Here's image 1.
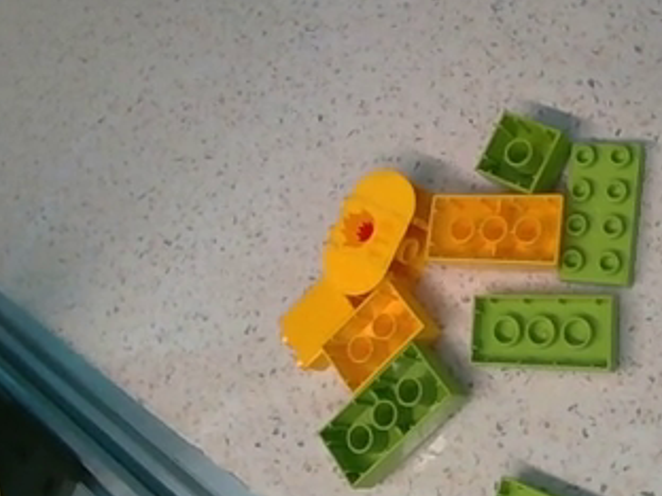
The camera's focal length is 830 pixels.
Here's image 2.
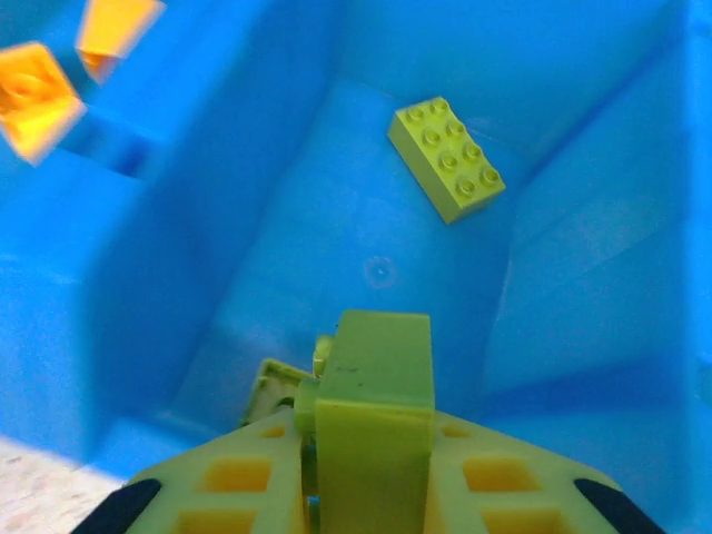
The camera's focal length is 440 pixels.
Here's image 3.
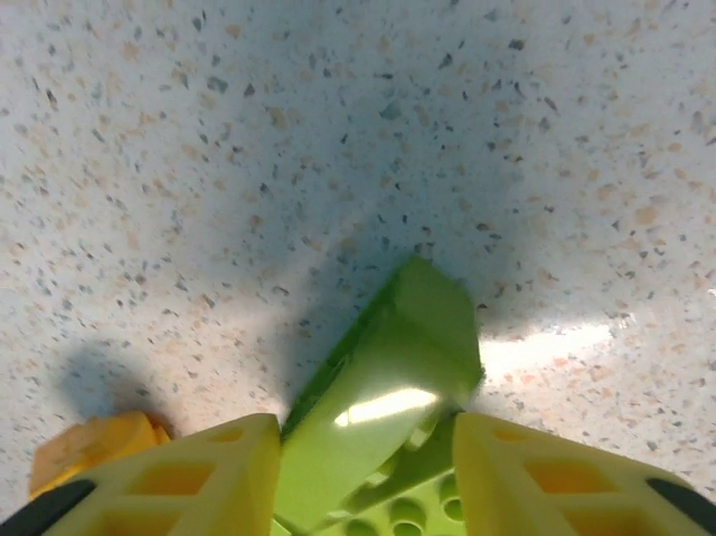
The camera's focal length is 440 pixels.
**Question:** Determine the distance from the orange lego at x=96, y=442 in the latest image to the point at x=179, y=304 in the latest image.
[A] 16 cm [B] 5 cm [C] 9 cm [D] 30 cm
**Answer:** [B]

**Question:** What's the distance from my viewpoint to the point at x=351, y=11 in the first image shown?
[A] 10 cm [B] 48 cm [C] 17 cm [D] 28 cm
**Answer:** [B]

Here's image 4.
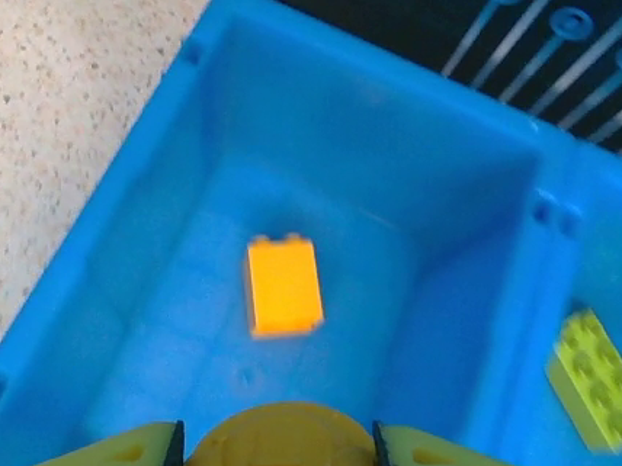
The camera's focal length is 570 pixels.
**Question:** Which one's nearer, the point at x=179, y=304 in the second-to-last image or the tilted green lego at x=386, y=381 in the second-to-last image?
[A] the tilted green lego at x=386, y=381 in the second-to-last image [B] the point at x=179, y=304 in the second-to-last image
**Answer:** [A]

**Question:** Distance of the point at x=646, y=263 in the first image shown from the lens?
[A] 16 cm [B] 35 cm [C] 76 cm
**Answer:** [B]

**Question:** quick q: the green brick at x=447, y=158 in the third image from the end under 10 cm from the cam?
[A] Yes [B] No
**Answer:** [B]

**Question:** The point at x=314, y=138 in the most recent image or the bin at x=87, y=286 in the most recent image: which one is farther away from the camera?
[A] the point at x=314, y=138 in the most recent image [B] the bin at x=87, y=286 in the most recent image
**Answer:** [A]

